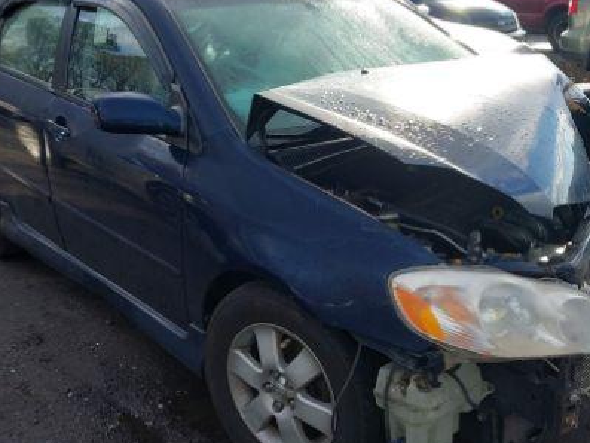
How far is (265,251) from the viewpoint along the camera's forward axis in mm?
2283

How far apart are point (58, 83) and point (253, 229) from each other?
1.63 m

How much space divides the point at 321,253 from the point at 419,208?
1.45 ft

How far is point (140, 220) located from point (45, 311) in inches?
53.7

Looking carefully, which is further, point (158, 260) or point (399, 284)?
point (158, 260)

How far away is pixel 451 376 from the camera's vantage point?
2060mm

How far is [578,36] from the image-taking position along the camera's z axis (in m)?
8.65

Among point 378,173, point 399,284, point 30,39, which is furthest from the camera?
point 30,39

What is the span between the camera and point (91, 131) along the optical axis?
3.14 m

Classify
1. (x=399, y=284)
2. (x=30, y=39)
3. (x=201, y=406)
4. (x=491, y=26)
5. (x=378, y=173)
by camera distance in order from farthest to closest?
1. (x=491, y=26)
2. (x=30, y=39)
3. (x=201, y=406)
4. (x=378, y=173)
5. (x=399, y=284)

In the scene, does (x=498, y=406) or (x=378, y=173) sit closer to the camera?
(x=498, y=406)

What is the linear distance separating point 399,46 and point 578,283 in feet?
5.22

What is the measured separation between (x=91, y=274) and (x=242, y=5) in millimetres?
1432

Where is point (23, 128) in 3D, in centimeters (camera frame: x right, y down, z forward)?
(-137, -47, 367)

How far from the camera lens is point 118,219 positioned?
9.99ft

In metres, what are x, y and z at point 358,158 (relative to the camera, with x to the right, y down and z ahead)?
(0.23, -0.23, 2.60)

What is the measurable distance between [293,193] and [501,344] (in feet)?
2.63

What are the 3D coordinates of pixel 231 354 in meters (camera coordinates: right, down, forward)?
(-0.22, 0.47, 2.52)

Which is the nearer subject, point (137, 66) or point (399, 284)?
point (399, 284)

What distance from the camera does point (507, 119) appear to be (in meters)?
2.55

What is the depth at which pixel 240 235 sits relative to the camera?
7.80ft

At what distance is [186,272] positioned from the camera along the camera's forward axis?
268cm

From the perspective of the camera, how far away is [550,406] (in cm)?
198
